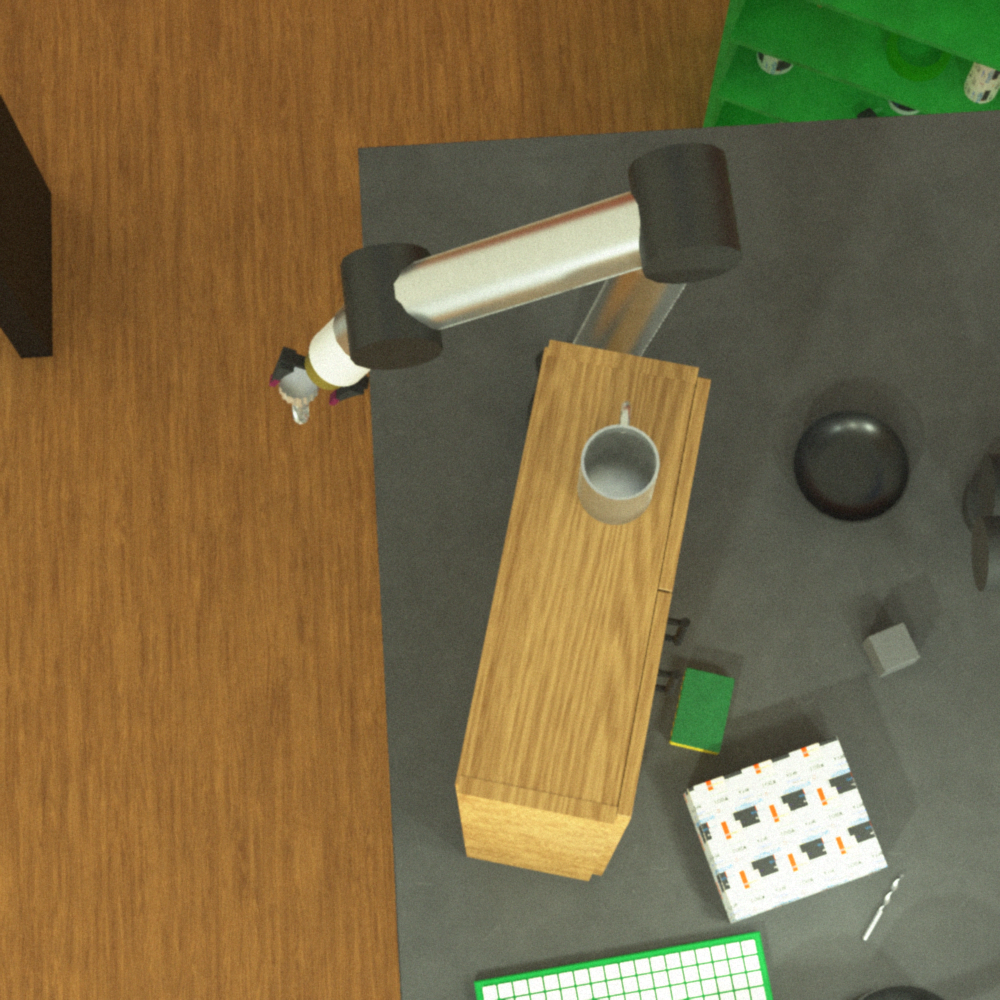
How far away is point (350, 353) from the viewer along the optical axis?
229.1 cm

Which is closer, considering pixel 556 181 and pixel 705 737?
pixel 705 737

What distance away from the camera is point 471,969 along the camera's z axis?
259.8cm

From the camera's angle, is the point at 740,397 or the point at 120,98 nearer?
the point at 740,397

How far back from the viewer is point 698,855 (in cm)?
263.4

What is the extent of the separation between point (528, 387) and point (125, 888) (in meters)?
1.238

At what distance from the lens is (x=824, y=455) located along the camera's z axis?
276.8 cm

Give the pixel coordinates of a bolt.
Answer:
(298, 393)

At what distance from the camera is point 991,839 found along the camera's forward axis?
2639 millimetres

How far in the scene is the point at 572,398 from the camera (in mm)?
2143

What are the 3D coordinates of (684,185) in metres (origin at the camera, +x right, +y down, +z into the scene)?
(0.183, -0.311, 2.081)

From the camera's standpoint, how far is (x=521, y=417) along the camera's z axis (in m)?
2.786

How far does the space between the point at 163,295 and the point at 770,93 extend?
1.127 m

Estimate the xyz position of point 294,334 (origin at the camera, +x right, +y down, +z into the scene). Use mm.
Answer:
(-365, -294, 3738)

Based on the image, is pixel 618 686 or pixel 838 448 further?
pixel 838 448

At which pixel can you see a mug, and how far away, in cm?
(618,472), 211.8 cm

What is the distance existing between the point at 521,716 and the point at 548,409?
316 millimetres

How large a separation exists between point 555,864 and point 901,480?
0.689 metres

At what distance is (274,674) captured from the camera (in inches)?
140.84
